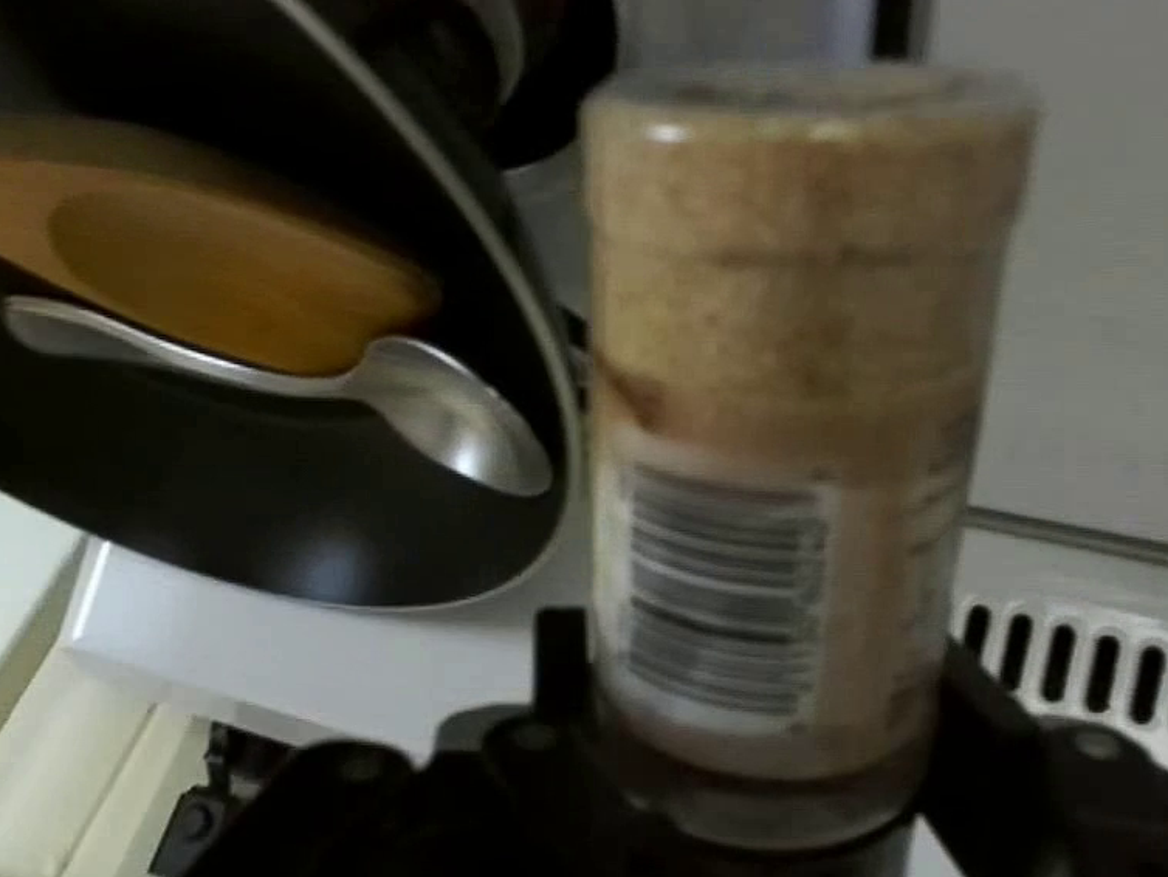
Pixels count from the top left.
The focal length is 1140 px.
Query: Someone meant to say 'the right one' of the metal spoon at [412, 383] and the wooden spoon at [164, 231], as the camera sees them, but said 'the left one' by mistake. Which did they intend, the wooden spoon at [164, 231] or the metal spoon at [412, 383]?
Result: the metal spoon
Query: If the image is given a quarter turn counterclockwise, would the wooden spoon at [164, 231] end up above or below the metal spoon at [412, 383]?
Result: below
Query: Which way does the black frying pan at [267, 491] travel if it's shoved outward, away from the photo's middle, right or left?
Result: left
